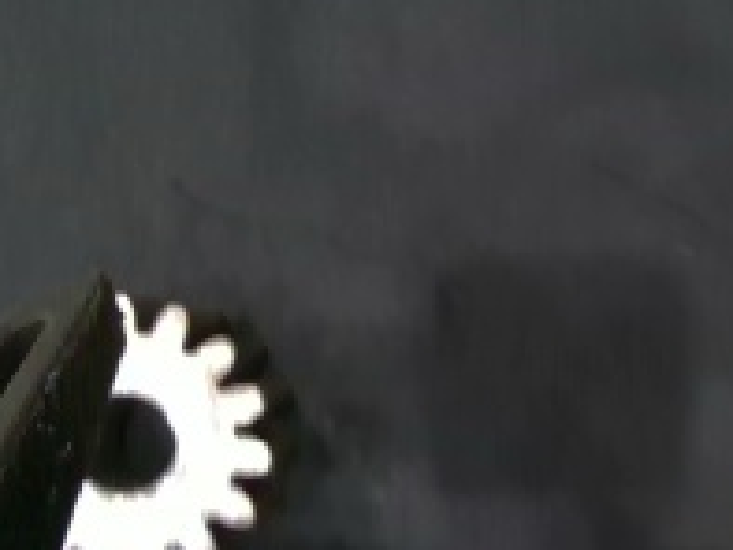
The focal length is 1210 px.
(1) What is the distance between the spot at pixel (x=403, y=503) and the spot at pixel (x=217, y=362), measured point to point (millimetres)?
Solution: My estimate is 40 millimetres.
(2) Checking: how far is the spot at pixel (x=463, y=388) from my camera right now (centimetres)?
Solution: 20 centimetres.
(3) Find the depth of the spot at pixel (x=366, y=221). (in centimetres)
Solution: The camera is 20 centimetres from the spot at pixel (x=366, y=221).
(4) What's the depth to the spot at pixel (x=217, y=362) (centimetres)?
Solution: Roughly 18 centimetres from the viewpoint.
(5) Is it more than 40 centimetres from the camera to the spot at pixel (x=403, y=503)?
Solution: No.
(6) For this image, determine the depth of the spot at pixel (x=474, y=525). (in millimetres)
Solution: The spot at pixel (x=474, y=525) sits about 195 millimetres away.
